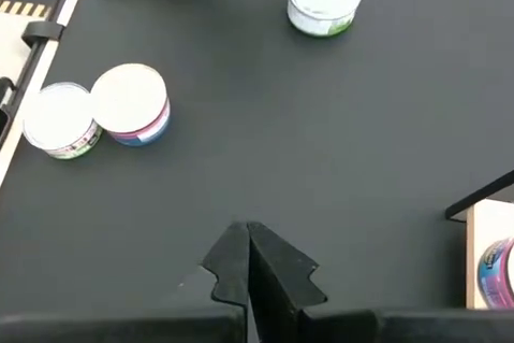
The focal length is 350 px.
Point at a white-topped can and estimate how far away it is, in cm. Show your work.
Position in the image: (62, 130)
Endpoints: (24, 135), (90, 111)
Apparent size = √((90 - 24)² + (135 - 111)²) = 70 px
Physical size ≈ 7.9 cm
Depth = focal length × physical size / apparent size = 350 × 7.9 / 70 = 39.5 cm
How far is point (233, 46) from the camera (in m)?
0.441
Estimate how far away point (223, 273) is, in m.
0.071
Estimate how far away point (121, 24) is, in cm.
47.3
